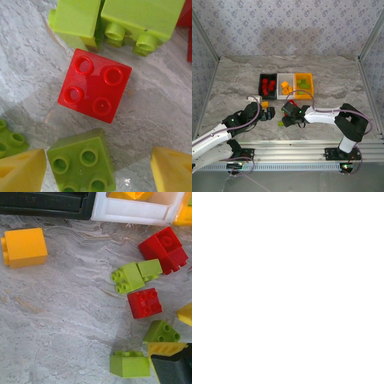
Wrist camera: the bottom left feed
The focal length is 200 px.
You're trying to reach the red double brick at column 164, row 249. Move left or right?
right
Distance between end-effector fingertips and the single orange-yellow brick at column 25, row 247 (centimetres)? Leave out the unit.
14.2
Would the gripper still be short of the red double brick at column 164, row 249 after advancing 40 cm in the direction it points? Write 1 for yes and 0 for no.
0
